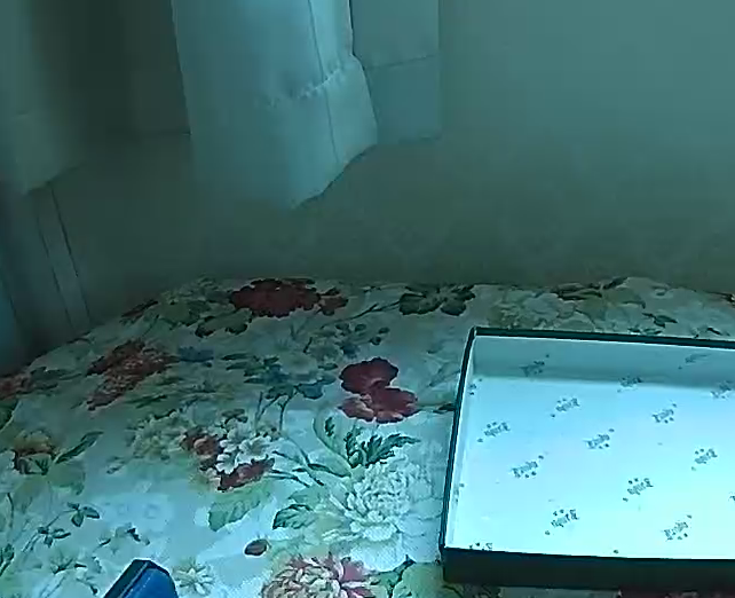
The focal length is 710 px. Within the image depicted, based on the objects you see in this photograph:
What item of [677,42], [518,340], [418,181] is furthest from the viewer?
[418,181]

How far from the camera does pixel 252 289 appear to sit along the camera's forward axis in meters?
0.719

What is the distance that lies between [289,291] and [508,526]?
1.213 feet

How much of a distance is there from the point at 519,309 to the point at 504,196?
0.127m

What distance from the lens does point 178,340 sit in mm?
649

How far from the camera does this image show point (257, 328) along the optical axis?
65.8cm

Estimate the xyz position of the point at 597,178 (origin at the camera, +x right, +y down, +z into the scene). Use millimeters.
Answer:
(225, -124, 672)

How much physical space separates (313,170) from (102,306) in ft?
1.559

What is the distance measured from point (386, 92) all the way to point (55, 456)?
390mm

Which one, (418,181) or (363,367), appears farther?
(418,181)

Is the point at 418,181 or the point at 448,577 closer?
the point at 448,577

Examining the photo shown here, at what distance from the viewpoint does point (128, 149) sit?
74.0 centimetres

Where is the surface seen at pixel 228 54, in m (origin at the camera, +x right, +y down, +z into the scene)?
(-0.096, -0.164, 0.449)

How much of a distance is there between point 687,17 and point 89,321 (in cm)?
77.1

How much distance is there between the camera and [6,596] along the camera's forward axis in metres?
0.398

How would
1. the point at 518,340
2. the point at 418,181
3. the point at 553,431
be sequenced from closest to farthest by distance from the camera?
the point at 553,431 < the point at 518,340 < the point at 418,181

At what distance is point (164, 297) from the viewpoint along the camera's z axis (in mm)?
722

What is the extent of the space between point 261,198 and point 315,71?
0.099 metres

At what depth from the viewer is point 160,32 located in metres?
0.596

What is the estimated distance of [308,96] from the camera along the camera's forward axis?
0.475 metres

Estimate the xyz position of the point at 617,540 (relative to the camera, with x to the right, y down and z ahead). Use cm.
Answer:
(15.2, 14.7, 39.5)

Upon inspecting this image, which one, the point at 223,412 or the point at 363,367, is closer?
the point at 223,412

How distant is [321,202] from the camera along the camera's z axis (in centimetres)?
73.3
